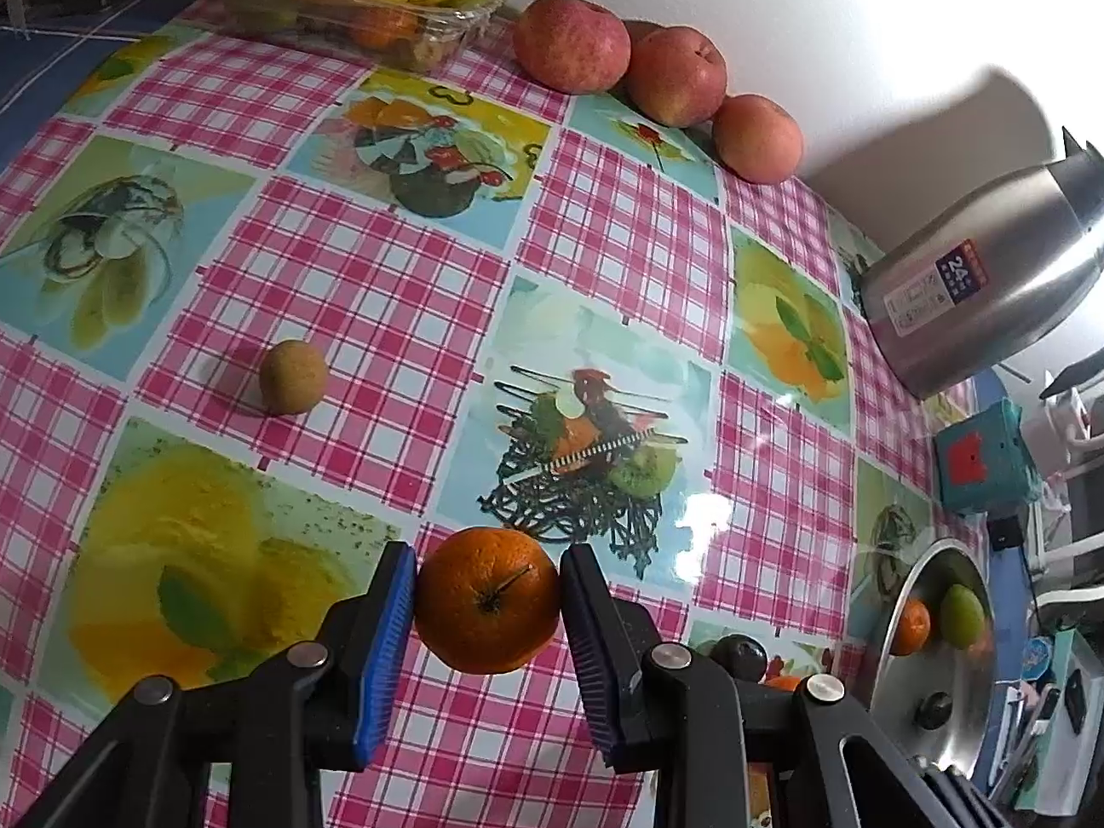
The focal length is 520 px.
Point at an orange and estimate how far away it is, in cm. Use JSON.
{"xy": [489, 585], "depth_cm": 11.0}
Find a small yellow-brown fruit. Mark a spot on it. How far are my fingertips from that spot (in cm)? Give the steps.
Where the fingertips would meet: at (480, 554), depth ~ 13.1 cm
Small yellow-brown fruit: at (295, 366), depth ~ 17.1 cm
Ahead = object depth - fingertip depth = 17.1 - 13.1 = 4.0 cm
Right of the fingertips ~ -6.4 cm
Down from the fingertips ~ -5.2 cm
Total distance = sqrt(ahead**2 + right**2 + down**2) = sqrt(4.0**2 + (-6.4)**2 + (-5.2)**2) = 9.2 cm
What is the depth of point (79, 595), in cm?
14.0
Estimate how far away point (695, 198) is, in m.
0.299
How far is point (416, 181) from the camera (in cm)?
23.6
